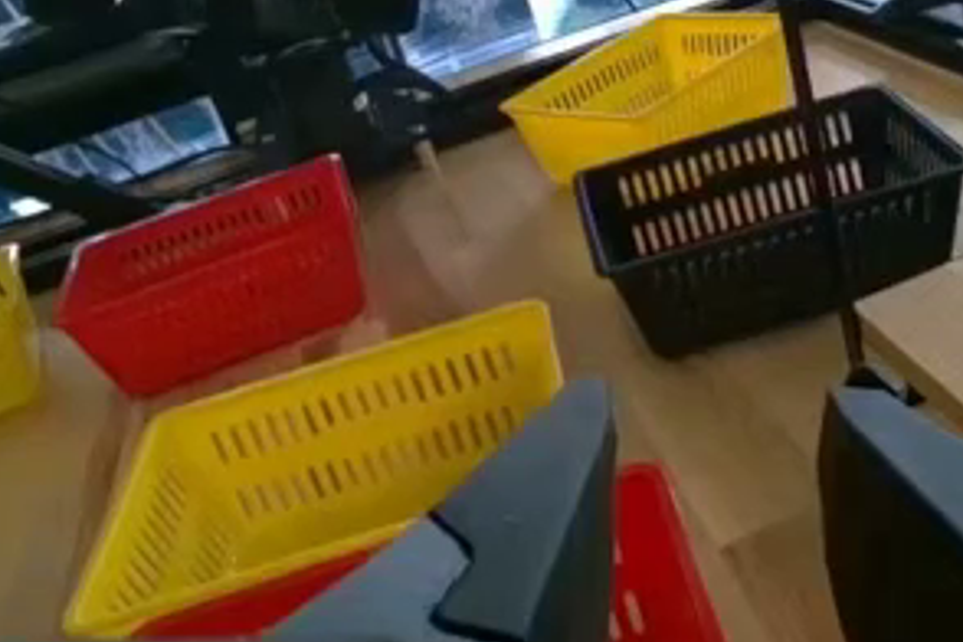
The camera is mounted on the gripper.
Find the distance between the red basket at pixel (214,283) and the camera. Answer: 52.4 cm or so.
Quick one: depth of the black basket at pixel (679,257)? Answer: Roughly 41.9 cm.
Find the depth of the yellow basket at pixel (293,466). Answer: About 40.5 cm.
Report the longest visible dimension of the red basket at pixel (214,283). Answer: I make the red basket at pixel (214,283) about 14.1 cm.
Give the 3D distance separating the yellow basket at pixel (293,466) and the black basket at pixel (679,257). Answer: About 16.8 cm, straight-line.
